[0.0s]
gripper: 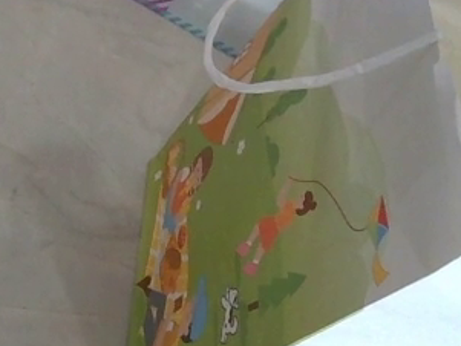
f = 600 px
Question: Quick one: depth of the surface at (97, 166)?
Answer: 44.7 cm.

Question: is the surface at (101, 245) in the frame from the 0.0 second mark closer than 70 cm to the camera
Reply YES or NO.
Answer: YES.

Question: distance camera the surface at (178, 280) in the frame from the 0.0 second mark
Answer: 34.9 cm.

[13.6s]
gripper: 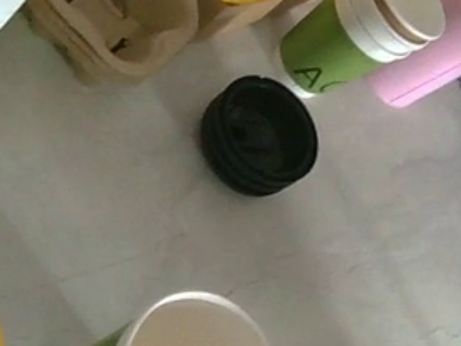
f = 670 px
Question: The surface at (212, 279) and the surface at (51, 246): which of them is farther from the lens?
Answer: The surface at (212, 279).

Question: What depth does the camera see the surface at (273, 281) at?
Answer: 52.2 cm.

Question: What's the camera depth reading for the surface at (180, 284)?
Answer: 46.8 cm.

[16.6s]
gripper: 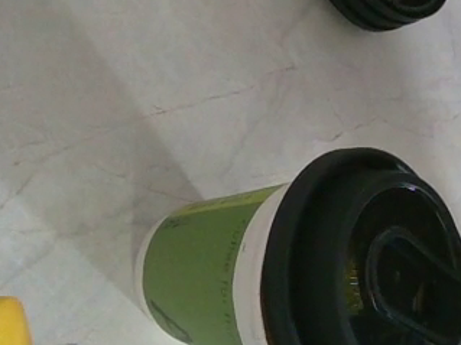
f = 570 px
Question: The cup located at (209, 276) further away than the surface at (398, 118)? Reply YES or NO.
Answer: NO.

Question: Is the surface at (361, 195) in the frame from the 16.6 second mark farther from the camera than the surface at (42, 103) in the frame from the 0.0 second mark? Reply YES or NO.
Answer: NO.

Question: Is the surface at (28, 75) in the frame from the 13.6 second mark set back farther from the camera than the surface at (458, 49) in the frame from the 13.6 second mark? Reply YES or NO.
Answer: NO.

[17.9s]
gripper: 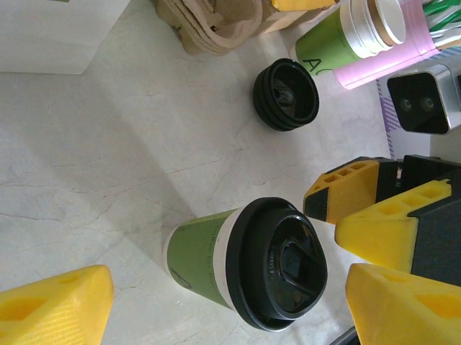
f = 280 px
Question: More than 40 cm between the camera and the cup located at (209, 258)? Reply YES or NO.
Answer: NO.

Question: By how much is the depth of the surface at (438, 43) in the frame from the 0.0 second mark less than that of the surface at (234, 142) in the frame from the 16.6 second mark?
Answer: 10.4 cm.

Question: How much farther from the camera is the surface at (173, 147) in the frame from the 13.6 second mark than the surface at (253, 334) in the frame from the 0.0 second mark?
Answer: 24.1 cm.

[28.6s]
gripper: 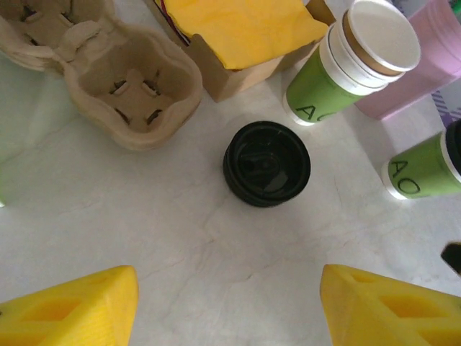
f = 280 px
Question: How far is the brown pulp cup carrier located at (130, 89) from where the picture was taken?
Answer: 28.7 cm.

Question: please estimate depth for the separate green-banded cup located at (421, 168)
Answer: 35.0 cm.

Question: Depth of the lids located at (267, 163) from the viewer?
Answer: 31.1 cm.

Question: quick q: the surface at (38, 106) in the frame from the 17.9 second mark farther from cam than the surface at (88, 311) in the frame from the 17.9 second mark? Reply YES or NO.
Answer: YES.

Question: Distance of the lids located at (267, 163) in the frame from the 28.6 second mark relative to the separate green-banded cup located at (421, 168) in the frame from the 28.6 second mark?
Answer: 20.4 cm.

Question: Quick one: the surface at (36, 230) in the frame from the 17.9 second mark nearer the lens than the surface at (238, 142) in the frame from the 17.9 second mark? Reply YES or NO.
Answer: YES.

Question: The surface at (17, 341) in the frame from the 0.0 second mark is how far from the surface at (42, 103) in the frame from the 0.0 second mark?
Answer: 19.1 cm.

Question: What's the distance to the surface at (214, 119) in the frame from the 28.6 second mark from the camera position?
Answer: 34.1 cm.

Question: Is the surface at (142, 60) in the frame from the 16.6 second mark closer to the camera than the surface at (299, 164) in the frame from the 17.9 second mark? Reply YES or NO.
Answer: YES.

